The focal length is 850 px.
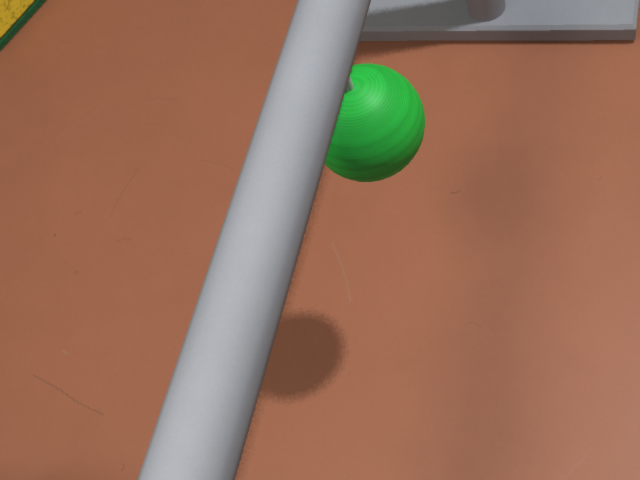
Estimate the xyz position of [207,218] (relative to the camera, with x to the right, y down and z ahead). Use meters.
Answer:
(-0.063, -0.012, 0.472)

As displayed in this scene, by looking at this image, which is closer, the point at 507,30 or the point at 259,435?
the point at 259,435

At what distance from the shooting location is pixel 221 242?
0.686ft

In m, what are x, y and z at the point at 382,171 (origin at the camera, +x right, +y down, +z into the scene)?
(0.021, -0.023, 0.279)

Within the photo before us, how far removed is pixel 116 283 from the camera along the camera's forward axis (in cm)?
46.7

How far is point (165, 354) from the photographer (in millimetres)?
435

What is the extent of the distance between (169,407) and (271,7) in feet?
1.31

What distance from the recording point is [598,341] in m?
0.38

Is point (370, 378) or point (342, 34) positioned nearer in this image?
point (342, 34)

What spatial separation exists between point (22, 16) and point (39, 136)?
11.3cm

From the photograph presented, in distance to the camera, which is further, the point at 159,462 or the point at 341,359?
the point at 341,359

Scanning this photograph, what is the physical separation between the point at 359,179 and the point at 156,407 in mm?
196

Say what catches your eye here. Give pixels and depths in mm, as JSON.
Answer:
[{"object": "ball", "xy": [376, 125], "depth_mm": 268}]

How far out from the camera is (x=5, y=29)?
1.939 ft

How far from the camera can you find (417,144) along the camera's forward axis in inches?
11.03

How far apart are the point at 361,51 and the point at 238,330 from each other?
0.34 metres

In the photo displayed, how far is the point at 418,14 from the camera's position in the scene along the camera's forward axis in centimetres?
48.8

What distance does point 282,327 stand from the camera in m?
0.42
